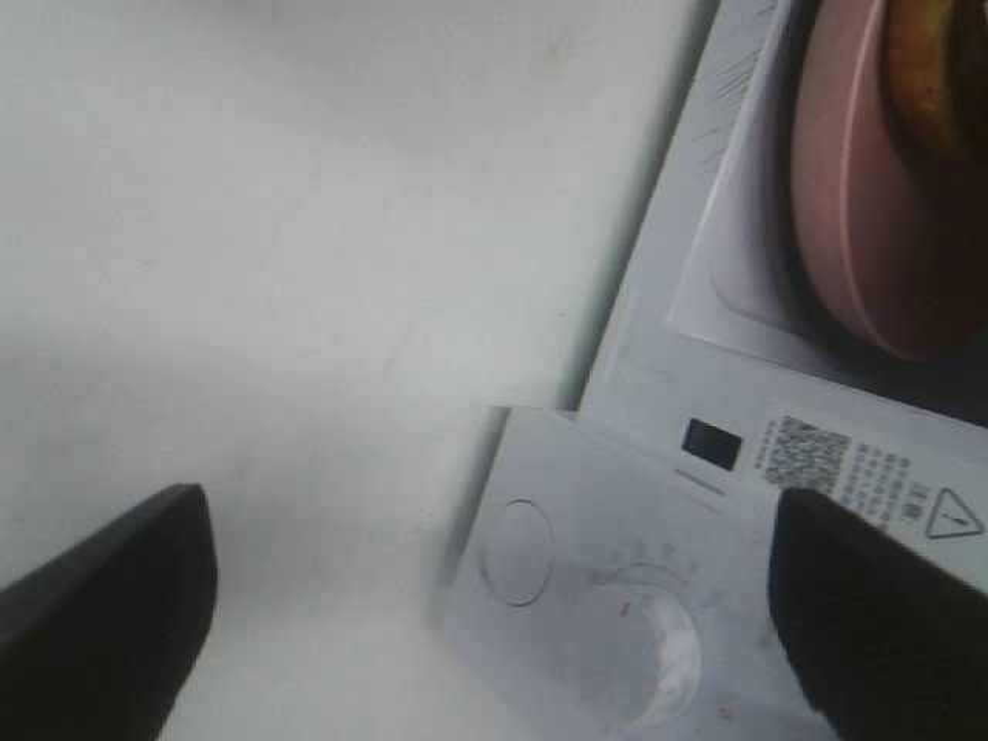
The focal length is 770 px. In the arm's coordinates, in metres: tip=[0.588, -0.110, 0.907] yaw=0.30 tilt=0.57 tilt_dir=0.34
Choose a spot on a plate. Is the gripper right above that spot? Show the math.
Plate: at (865, 203)
Where the gripper would land: (223, 302)
Gap right in the picture ~ 0.248 m
Gap up in the picture ~ 0.017 m
Picture right, in the arm's axes = (cos(yaw), sin(yaw)) = (cos(0.30), sin(0.30)) = (0.955, 0.296)
Picture up, in the arm's axes = (-sin(yaw), cos(yaw)) = (-0.296, 0.955)
Move = gap right * picture right + gap up * picture up = 0.248 * (0.955, 0.296) + 0.017 * (-0.296, 0.955) = (0.232, 0.090) m
Goal = tip + move = (0.588, -0.110) + (0.232, 0.090) = (0.820, -0.020) m
Distance to move = sqrt(0.232**2 + 0.090**2) = 0.249 m
Lined up (within 0.02 m)? 0.249 >= 0.02, so no
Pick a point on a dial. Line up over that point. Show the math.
Dial: at (649, 639)
Where the gripper would land: (223, 302)
Gap right in the picture ~ 0.073 m
Gap up in the picture ~ -0.076 m
Picture right, in the arm's axes = (cos(yaw), sin(yaw)) = (cos(0.30), sin(0.30)) = (0.955, 0.296)
Picture up, in the arm's axes = (-sin(yaw), cos(yaw)) = (-0.296, 0.955)
Move = gap right * picture right + gap up * picture up = 0.073 * (0.955, 0.296) + (-0.076) * (-0.296, 0.955) = (0.092, -0.051) m
Goal = tip + move = (0.588, -0.110) + (0.092, -0.051) = (0.680, -0.161) m
Distance to move = sqrt(0.092**2 + (-0.051)**2) = 0.105 m
Lined up before moving (within 0.02 m)? 0.105 >= 0.02, so no
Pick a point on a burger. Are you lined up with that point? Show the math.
Burger: at (942, 79)
Where the gripper would land: (223, 302)
Gap right in the picture ~ 0.249 m
Gap up in the picture ~ 0.066 m
Picture right, in the arm's axes = (cos(yaw), sin(yaw)) = (cos(0.30), sin(0.30)) = (0.955, 0.296)
Picture up, in the arm's axes = (-sin(yaw), cos(yaw)) = (-0.296, 0.955)
Move = gap right * picture right + gap up * picture up = 0.249 * (0.955, 0.296) + 0.066 * (-0.296, 0.955) = (0.218, 0.137) m
Goal = tip + move = (0.588, -0.110) + (0.218, 0.137) = (0.806, 0.027) m
Distance to move = sqrt(0.218**2 + 0.137**2) = 0.257 m
Lined up (within 0.02 m)? 0.257 >= 0.02, so no
